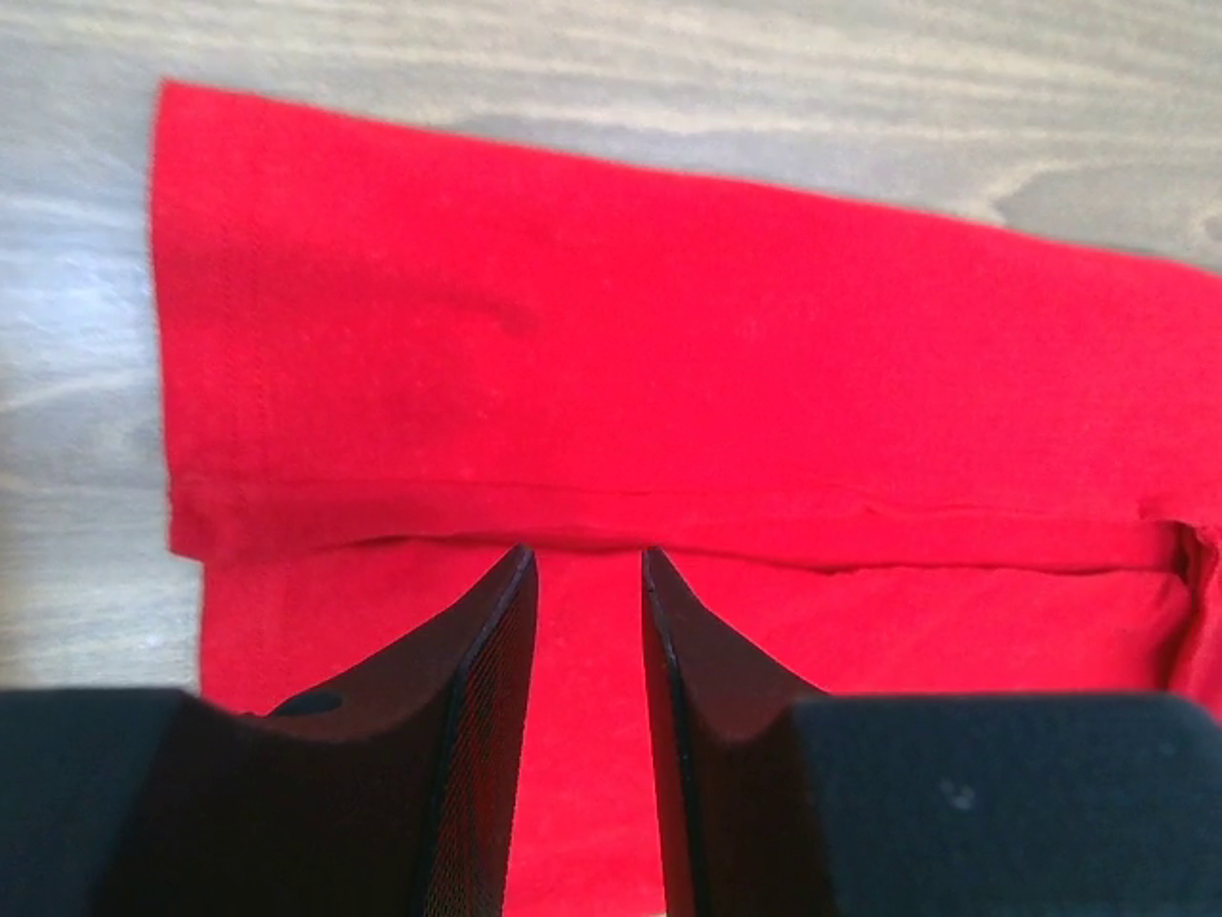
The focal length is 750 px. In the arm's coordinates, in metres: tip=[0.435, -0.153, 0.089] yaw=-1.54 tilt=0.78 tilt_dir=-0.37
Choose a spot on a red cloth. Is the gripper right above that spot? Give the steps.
Red cloth: pixel (919, 440)
Where the gripper would land: (509, 499)
Gap right in the picture: about 0.141 m
Gap up in the picture: about 0.010 m
Picture right, in the arm's axes = (cos(yaw), sin(yaw)) = (cos(-1.54), sin(-1.54)) = (0.031, -1.000)
Picture up, in the arm's axes = (-sin(yaw), cos(yaw)) = (1.000, 0.031)
Move = gap right * picture right + gap up * picture up = 0.141 * (0.031, -1.000) + 0.010 * (1.000, 0.031) = (0.014, -0.141) m
Goal = tip + move = (0.435, -0.153) + (0.014, -0.141) = (0.449, -0.294) m
Length of the move = sqrt(0.014^2 + (-0.141)^2) = 0.142 m
Lined up (within 0.02 m)? 0.142 >= 0.02, so no
